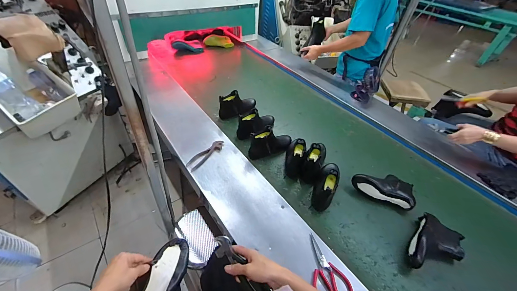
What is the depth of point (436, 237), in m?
0.722
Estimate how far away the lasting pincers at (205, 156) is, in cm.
97.0
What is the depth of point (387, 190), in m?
0.867
